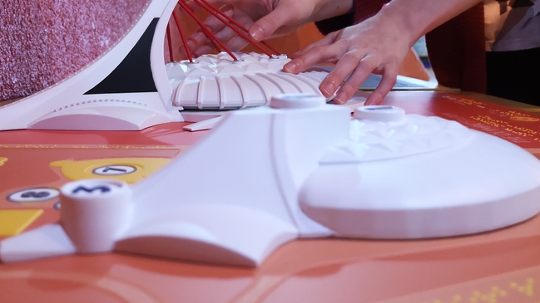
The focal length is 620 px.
<question>How far into the scene is the white ribbed section, counting from the camera? Round it.</question>
<answer>In camera coordinates, the white ribbed section has a depth of 0.71 m.</answer>
<question>The small white cylinder near x=95, y=212 is how far from the camera? Round it.</question>
<answer>The depth of the small white cylinder near x=95, y=212 is 0.37 m.</answer>
<question>Which is nearer in depth, the spot at pixel x=92, y=117 or the spot at pixel x=165, y=264?</question>
<answer>The nearer to the camera, of the spot at pixel x=92, y=117 and the spot at pixel x=165, y=264, is the spot at pixel x=165, y=264.</answer>
<question>How far away does the white tactile model near x=299, y=186 sit from the point where this was shot? Round it.</question>
<answer>The white tactile model near x=299, y=186 has a depth from the camera of 0.39 m.</answer>
